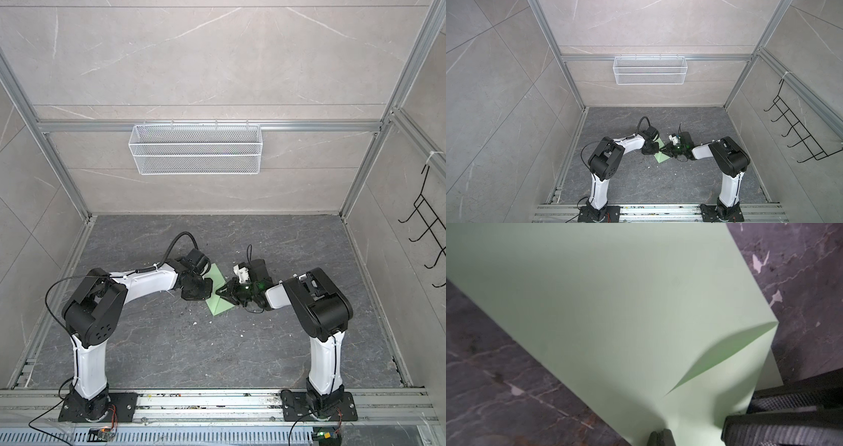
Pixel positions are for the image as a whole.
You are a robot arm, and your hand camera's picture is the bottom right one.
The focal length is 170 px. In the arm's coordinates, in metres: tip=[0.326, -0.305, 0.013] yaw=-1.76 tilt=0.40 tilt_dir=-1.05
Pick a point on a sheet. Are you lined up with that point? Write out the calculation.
Sheet: at (615, 307)
Where the gripper would land: (657, 439)
Error right in the picture ≈ -0.019 m
Error up in the picture ≈ 0.070 m
Picture right, in the arm's axes = (cos(yaw), sin(yaw)) = (cos(-1.76), sin(-1.76)) = (-0.188, -0.982)
Picture up, in the arm's axes = (-sin(yaw), cos(yaw)) = (0.982, -0.188)
Move = error right · picture right + error up · picture up = -0.019 · (-0.188, -0.982) + 0.070 · (0.982, -0.188) = (0.072, 0.005) m
New position = tip + move = (0.326, -0.305) + (0.072, 0.005) = (0.398, -0.300) m
Length of the move = √(0.072² + 0.005²) = 0.072 m
Lined up (within 0.02 m)? 0.072 ≥ 0.02, so no
